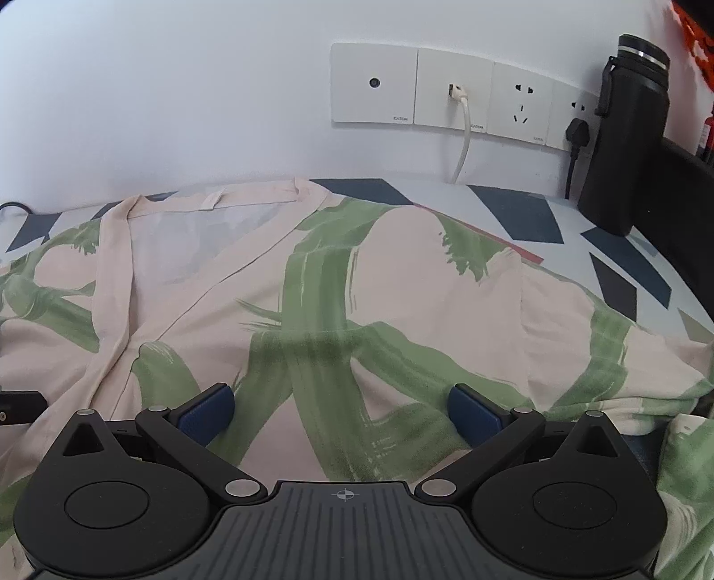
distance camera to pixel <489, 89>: 27 cm.
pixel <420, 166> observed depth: 34 cm.
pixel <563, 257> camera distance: 25 cm.
